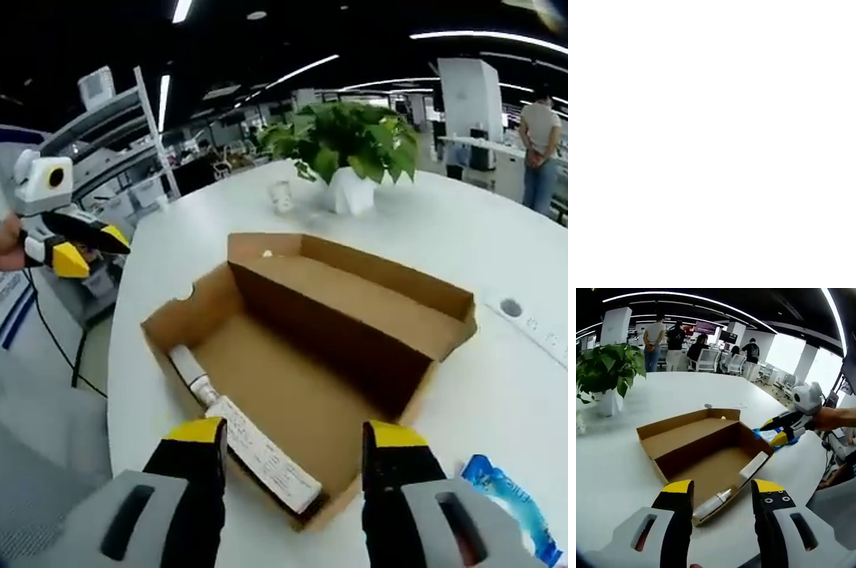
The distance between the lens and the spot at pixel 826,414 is 0.22 m.
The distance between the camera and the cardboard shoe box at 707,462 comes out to 0.35 m.
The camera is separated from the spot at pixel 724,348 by 3.36 m.
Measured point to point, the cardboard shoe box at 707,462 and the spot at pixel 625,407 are 0.46 m apart.
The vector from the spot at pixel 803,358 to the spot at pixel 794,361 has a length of 0.43 m.
